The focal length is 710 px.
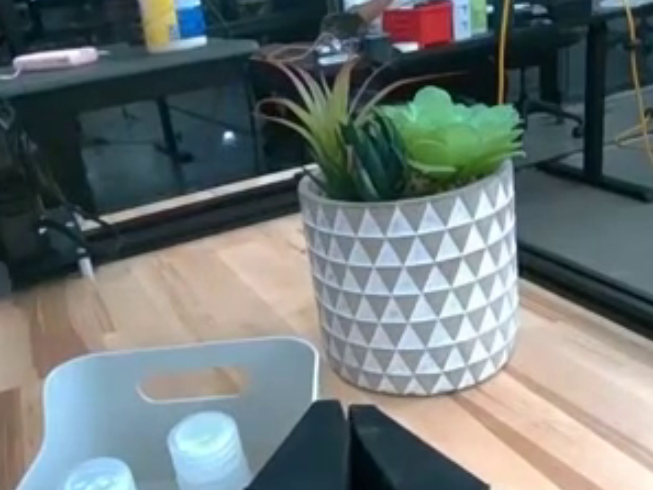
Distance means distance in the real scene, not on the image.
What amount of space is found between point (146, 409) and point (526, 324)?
0.28 meters

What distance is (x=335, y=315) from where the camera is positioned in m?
0.44

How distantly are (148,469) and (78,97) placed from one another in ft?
3.03

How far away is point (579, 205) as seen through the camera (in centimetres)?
327.8

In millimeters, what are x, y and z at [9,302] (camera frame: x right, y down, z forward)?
(-309, 56, 676)

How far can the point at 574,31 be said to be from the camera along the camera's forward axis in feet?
10.37

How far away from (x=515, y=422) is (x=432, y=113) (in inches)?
7.29

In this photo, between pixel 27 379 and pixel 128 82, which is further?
pixel 128 82

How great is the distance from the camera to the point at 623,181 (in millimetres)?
3353

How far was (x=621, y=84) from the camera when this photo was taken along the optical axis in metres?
4.19

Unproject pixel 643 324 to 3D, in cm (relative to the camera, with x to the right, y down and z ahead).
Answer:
(20.9, 5.3, 48.0)

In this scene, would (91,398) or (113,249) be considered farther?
(113,249)

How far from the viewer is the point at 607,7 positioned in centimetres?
312.4

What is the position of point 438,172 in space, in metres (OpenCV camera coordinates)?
(0.062, -0.039, 0.407)

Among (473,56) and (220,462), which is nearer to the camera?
(220,462)

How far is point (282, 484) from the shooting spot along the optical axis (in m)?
0.07

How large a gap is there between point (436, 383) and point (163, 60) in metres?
0.98

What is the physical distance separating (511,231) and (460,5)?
2559 millimetres

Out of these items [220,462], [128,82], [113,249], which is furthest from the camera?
[128,82]

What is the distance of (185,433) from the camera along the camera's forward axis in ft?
1.03

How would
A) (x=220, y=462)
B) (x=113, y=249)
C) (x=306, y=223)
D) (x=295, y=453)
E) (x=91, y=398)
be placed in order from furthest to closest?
(x=113, y=249), (x=306, y=223), (x=91, y=398), (x=220, y=462), (x=295, y=453)

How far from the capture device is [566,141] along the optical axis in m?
3.88

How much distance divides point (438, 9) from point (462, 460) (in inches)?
101.62
